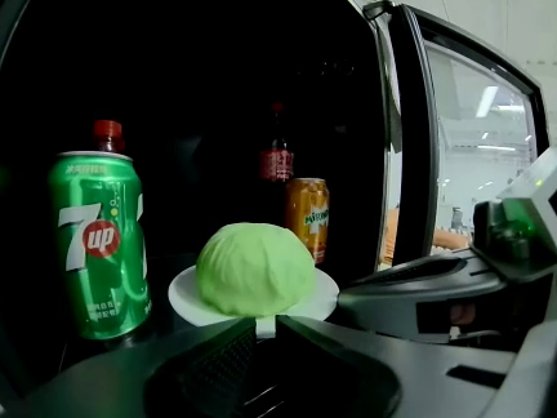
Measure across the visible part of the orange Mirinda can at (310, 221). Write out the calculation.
Physical size ≈ 5.3 cm
Edge pixels: (285, 221), (328, 221)
Size in pixels = 328 - 285 = 43 px
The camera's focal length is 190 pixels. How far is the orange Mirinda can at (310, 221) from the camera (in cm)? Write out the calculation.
Depth = focal length × physical size / size in pixels = 190 × 5.3 / 43 = 23.4 cm
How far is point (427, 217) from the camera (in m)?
0.18
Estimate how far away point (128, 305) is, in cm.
9.8
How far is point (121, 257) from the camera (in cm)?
9.5
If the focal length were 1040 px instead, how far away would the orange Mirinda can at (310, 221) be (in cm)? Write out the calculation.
Depth = focal length × physical size / size in pixels = 1040 × 5.3 / 43 = 128.2 cm
